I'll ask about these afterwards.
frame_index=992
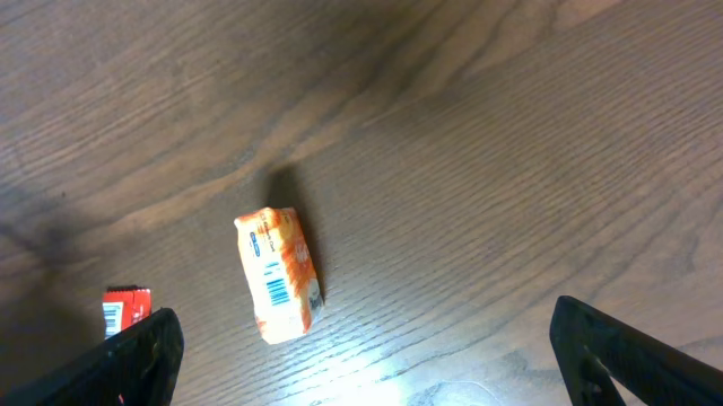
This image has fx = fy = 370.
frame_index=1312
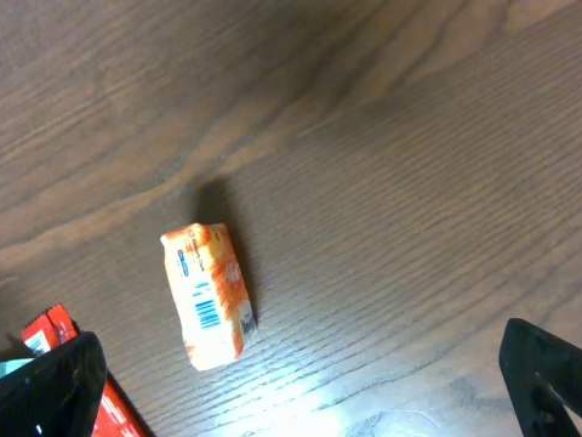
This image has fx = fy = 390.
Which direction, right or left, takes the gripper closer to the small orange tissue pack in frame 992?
left
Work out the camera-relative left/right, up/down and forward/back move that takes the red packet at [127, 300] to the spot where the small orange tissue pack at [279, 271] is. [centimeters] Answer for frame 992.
right by 12.6, up by 3.4 and back by 6.2
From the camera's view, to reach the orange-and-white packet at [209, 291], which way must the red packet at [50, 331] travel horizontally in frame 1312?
right
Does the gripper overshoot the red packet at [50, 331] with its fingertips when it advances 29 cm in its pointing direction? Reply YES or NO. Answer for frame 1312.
YES.
